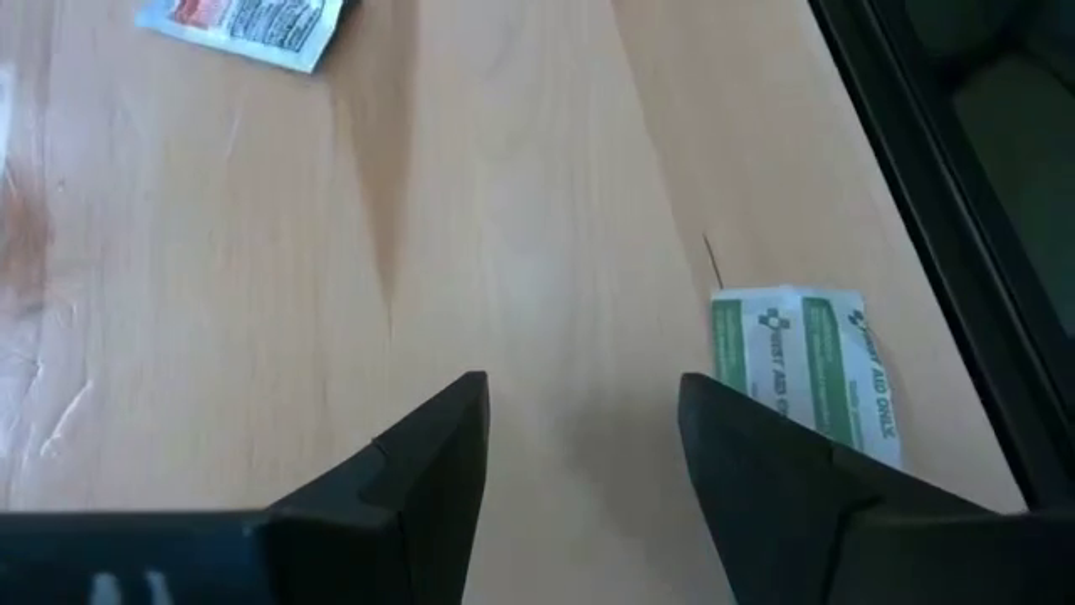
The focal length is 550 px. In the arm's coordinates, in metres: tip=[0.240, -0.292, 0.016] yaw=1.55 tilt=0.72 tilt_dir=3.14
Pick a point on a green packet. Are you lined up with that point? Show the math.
Green packet: pixel (797, 352)
Going straight down, the gripper lands at: (588, 412)
Error right in the picture ≈ 0.046 m
Error up in the picture ≈ 0.012 m
Picture right, in the arm's axes = (cos(yaw), sin(yaw)) = (cos(1.55), sin(1.55)) = (0.021, 1.000)
Picture up, in the arm's axes = (-sin(yaw), cos(yaw)) = (-1.000, 0.021)
Move = error right · picture right + error up · picture up = 0.046 · (0.021, 1.000) + 0.012 · (-1.000, 0.021) = (-0.011, 0.046) m
Target = tip + move = (0.240, -0.292) + (-0.011, 0.046) = (0.229, -0.246) m
Length of the move = √((-0.011)² + 0.046²) = 0.047 m
Lined up (within 0.02 m)? 0.047 ≥ 0.02, so no
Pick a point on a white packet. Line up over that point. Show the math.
White packet: pixel (277, 32)
Going straight down, the gripper lands at: (588, 412)
Error right in the picture ≈ -0.085 m
Error up in the picture ≈ 0.107 m
Picture right, in the arm's axes = (cos(yaw), sin(yaw)) = (cos(1.55), sin(1.55)) = (0.021, 1.000)
Picture up, in the arm's axes = (-sin(yaw), cos(yaw)) = (-1.000, 0.021)
Move = error right · picture right + error up · picture up = -0.085 · (0.021, 1.000) + 0.107 · (-1.000, 0.021) = (-0.109, -0.083) m
Target = tip + move = (0.240, -0.292) + (-0.109, -0.083) = (0.131, -0.375) m
Length of the move = √((-0.109)² + (-0.083)²) = 0.137 m
Lined up before moving (within 0.02 m)? 0.137 ≥ 0.02, so no
